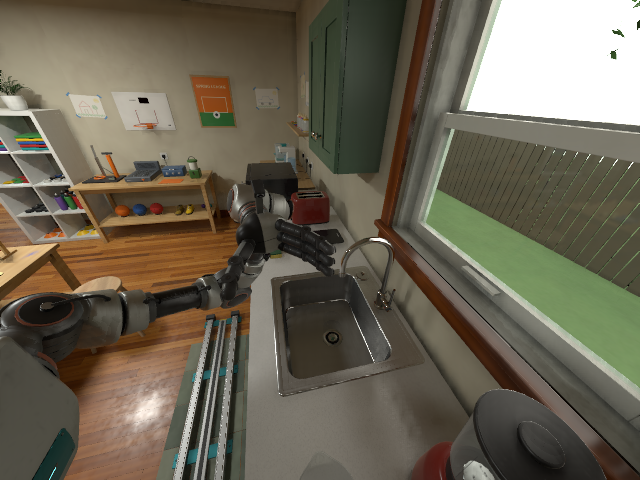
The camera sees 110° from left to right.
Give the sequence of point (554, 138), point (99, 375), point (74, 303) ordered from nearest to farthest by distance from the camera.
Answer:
point (74, 303) < point (554, 138) < point (99, 375)

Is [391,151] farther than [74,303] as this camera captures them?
Yes

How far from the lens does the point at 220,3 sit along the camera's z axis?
7.821ft

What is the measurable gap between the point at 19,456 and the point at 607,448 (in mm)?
875

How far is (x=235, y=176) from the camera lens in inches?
132.52

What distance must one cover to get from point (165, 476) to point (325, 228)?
5.214ft

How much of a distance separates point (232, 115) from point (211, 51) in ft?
2.133

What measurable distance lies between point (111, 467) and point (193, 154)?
309.3 centimetres

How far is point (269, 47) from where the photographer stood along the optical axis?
2682 millimetres

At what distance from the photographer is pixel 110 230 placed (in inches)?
124.06

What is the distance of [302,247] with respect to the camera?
1.250ft

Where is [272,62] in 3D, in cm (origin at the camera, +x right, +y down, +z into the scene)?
(-57.8, -215.9, 276.2)

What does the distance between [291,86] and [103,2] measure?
1.924 metres

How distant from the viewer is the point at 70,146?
263.9 centimetres

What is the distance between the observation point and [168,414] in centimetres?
139.7

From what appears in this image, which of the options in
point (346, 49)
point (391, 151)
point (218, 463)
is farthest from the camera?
point (218, 463)

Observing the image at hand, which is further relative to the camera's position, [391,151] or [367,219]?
[367,219]

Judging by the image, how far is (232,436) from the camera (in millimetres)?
1313

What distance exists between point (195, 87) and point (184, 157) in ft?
2.854

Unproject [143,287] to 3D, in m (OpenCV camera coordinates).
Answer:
(-1.778, 0.478, 2.287)

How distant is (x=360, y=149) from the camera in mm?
984

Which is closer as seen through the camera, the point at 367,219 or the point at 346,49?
the point at 346,49

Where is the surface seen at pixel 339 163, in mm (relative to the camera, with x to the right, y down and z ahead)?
(86, -335, 996)
